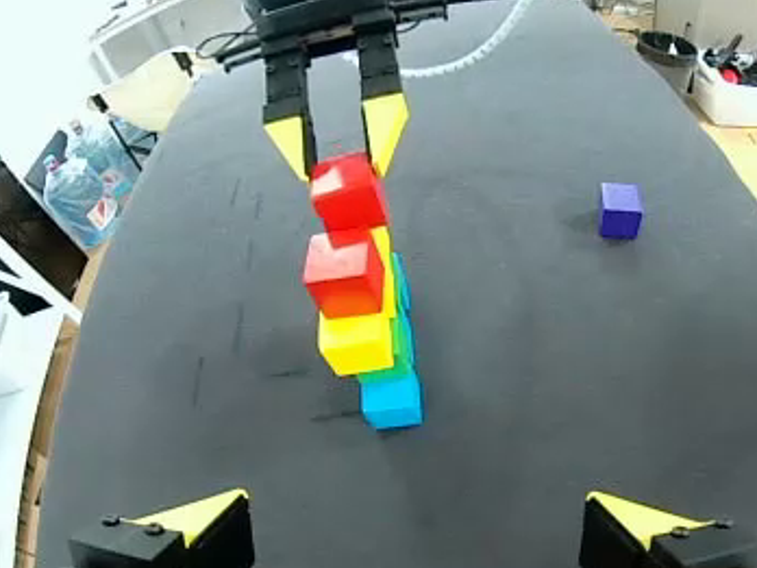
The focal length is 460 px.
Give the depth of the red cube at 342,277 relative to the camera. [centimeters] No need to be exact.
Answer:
20 centimeters
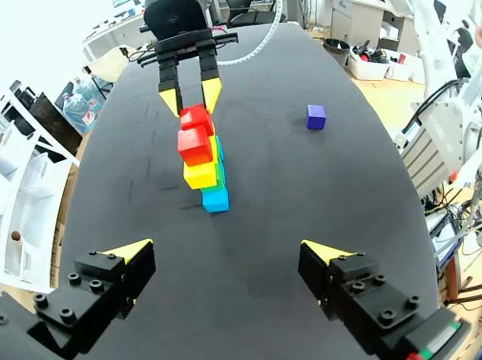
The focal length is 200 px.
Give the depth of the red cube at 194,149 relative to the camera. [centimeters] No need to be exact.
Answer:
20 centimeters
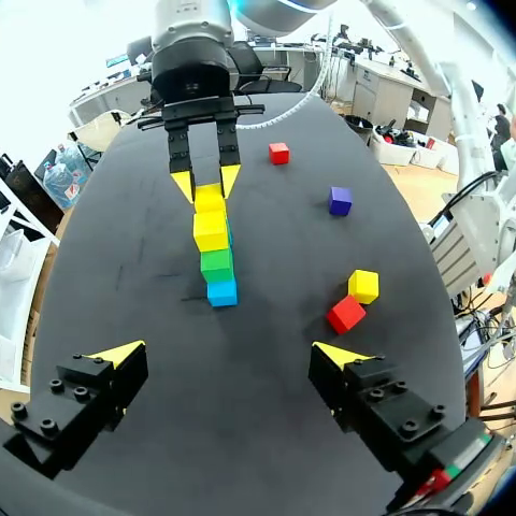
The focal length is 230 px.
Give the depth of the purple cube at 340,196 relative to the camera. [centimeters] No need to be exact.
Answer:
29 centimeters
